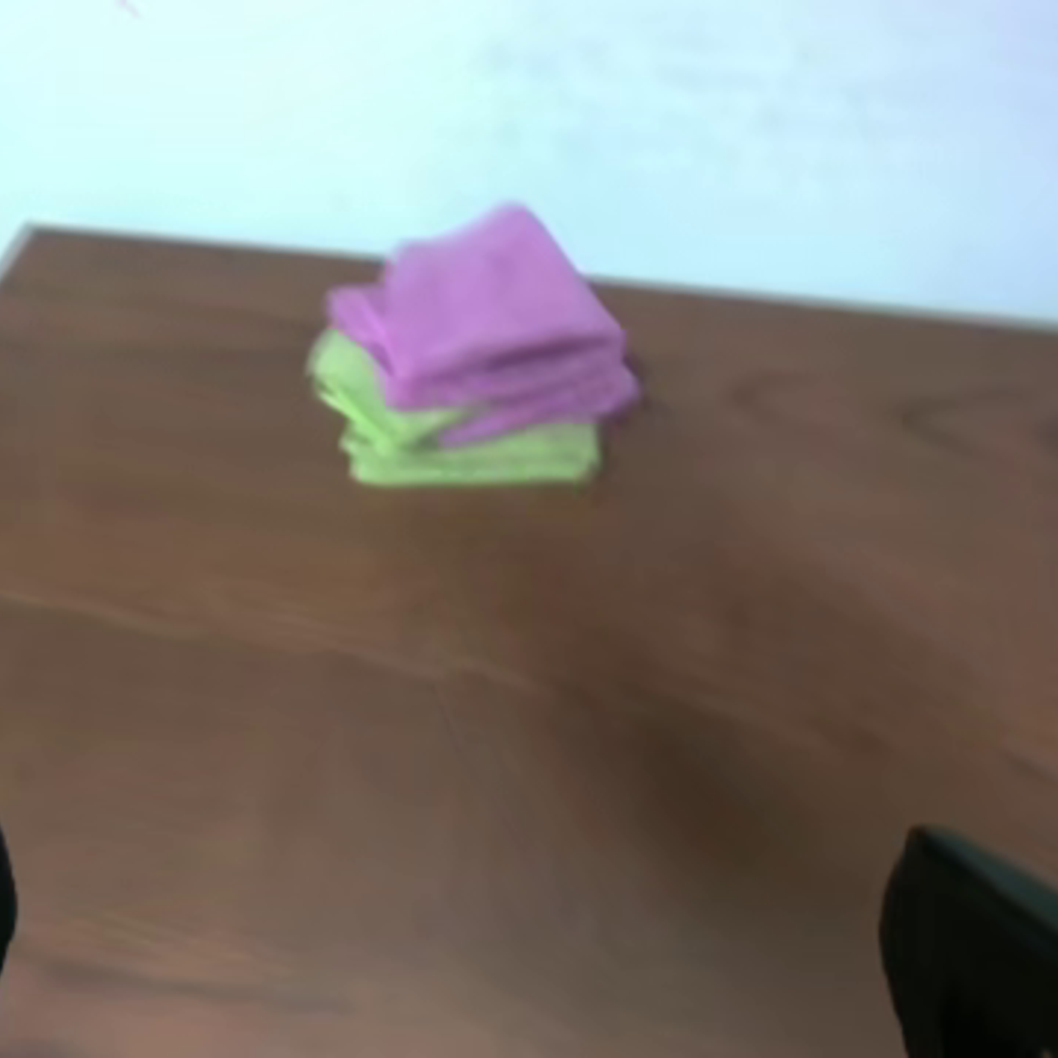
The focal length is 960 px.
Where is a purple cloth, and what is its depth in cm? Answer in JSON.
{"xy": [486, 333], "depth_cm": 55.4}
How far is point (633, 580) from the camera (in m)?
0.591
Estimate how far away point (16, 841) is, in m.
0.529
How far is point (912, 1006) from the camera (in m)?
0.090
